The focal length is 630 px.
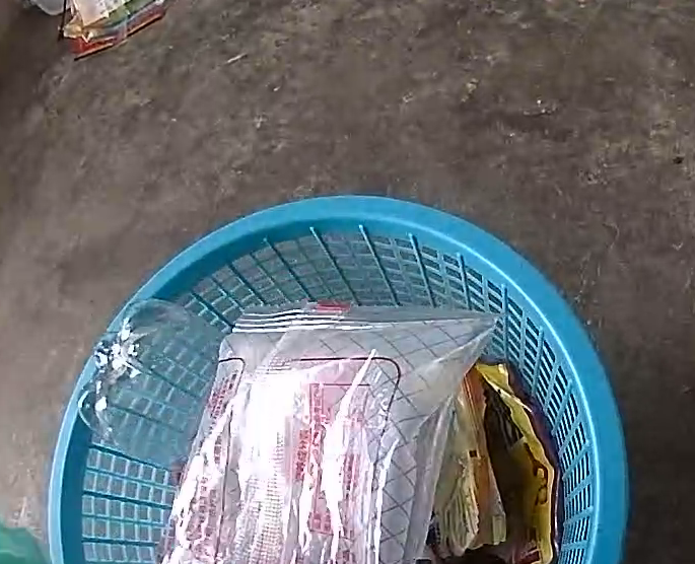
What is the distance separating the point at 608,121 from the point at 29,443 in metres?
0.62

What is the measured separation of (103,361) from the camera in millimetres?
276

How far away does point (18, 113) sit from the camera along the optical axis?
0.87 meters

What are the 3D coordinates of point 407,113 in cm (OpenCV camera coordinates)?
(5.3, -15.9, 56.7)

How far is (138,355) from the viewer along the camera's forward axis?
27.5 centimetres

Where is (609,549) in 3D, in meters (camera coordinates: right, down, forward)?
(0.082, 0.080, 0.168)

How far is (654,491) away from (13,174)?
849mm

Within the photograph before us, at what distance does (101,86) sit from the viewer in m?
0.79

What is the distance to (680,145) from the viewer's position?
46.4 cm

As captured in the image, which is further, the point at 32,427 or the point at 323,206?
the point at 32,427

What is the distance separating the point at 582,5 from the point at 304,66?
0.966 ft

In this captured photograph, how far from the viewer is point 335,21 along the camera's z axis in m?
0.67

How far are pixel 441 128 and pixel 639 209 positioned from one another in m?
0.19

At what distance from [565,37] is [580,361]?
1.537 ft

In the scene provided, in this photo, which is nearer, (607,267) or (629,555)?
(629,555)

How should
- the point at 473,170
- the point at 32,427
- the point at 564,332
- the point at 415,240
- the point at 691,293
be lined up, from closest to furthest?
1. the point at 564,332
2. the point at 415,240
3. the point at 691,293
4. the point at 473,170
5. the point at 32,427

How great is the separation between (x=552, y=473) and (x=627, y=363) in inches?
7.03

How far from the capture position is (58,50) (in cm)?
91.5

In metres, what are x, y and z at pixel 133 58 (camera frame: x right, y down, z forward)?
(-0.290, -0.322, 0.795)

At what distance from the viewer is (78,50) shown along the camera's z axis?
874mm

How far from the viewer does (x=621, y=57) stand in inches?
20.62

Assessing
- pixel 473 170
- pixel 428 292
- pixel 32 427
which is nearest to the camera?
pixel 428 292

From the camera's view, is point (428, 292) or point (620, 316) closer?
point (428, 292)
